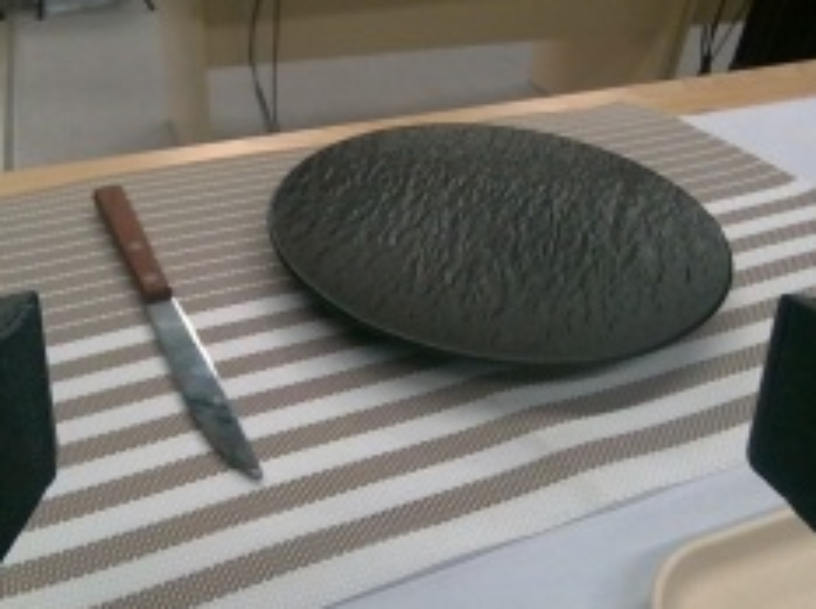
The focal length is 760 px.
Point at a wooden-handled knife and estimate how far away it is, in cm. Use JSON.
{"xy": [180, 327], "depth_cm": 31.5}
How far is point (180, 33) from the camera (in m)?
1.64
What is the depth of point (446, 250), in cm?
35.9
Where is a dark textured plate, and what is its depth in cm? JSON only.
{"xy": [499, 236], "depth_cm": 37.0}
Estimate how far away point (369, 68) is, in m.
2.52
